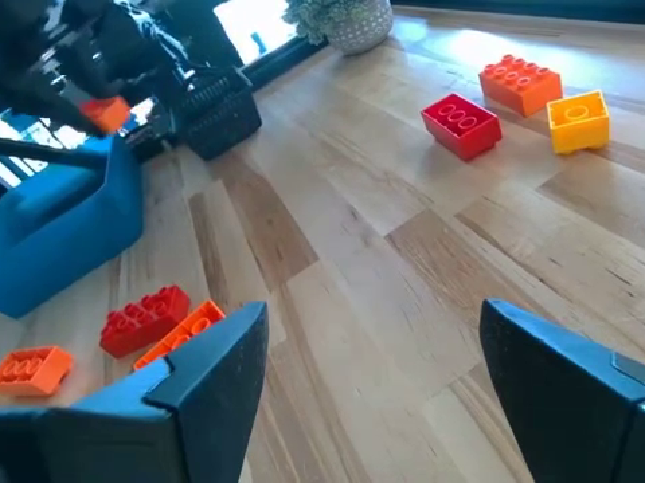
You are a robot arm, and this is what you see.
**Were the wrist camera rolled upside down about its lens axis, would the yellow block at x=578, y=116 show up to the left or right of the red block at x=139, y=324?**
Left

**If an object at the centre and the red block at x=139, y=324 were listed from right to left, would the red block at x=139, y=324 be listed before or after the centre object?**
After

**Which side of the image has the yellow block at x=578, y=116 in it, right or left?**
Right

